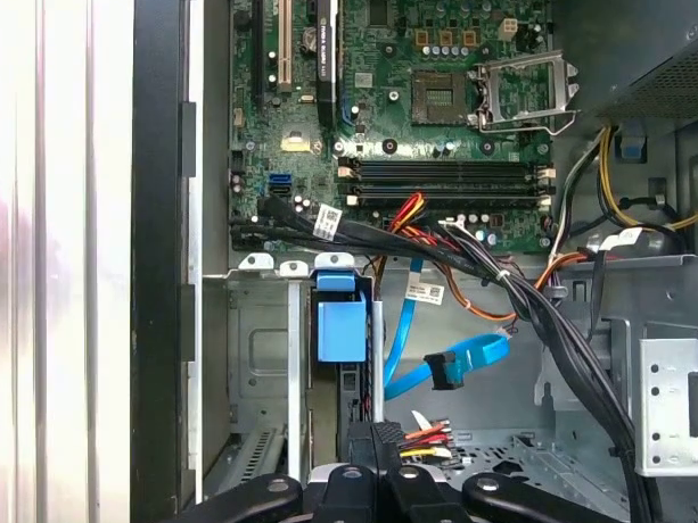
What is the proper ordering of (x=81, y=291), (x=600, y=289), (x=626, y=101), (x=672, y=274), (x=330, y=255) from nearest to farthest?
(x=330, y=255) < (x=672, y=274) < (x=600, y=289) < (x=626, y=101) < (x=81, y=291)

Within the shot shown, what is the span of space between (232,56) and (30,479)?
0.362 metres

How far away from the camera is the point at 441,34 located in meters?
0.345

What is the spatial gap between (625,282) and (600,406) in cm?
7.6

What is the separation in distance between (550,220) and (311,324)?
22.0 centimetres

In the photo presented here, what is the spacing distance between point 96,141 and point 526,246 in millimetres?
345

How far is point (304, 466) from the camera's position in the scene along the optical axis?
0.199 meters

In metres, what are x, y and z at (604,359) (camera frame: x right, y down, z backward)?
(0.197, 0.076, -0.347)

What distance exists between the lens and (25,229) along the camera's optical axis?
34.7 centimetres

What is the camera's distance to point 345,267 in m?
0.197

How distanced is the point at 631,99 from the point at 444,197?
5.16 inches

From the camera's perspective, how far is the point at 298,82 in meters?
0.342

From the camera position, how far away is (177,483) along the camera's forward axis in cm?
17.6

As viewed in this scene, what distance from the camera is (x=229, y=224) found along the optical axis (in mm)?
315

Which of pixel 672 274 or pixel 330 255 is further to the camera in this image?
pixel 672 274

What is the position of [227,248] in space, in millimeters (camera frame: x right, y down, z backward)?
(-90, -10, -335)

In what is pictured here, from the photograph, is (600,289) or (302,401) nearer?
(302,401)

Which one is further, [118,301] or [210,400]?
[118,301]

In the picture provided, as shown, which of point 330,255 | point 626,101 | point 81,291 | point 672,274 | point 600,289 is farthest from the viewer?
point 81,291

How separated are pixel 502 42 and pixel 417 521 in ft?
1.173

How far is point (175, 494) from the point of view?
0.175 m

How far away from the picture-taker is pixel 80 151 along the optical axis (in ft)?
1.154

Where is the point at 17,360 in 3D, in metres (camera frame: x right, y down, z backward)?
(-0.258, 0.078, -0.344)
